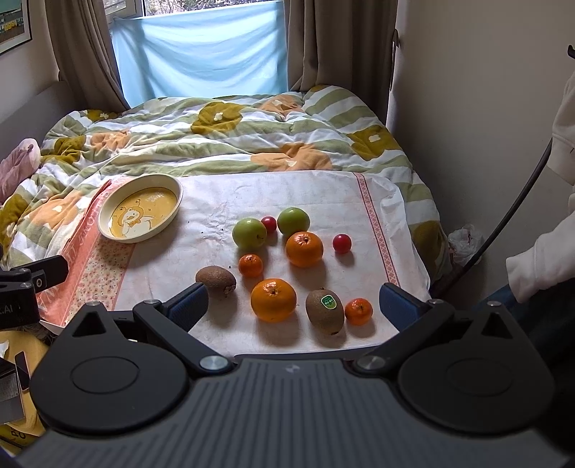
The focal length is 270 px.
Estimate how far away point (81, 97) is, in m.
1.226
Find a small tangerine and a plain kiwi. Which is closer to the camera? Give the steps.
Small tangerine: at (251, 265), depth ≈ 41.4 cm
Plain kiwi: at (216, 280), depth ≈ 37.3 cm
Depths: 37.3 < 41.4
Answer: plain kiwi
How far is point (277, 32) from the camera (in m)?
1.242
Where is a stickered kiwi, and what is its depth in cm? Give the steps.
Location: (324, 310)
Edges: (308, 318), (342, 305)
Size in pixels = √((342 - 308)² + (318 - 305)²) = 36 px
Physical size ≈ 4.9 cm
Distance = focal length × physical size / size in pixels = 270 × 4.9 / 36 = 36.8 cm
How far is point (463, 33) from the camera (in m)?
0.601
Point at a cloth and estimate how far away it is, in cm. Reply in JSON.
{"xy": [316, 194], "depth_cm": 56.6}
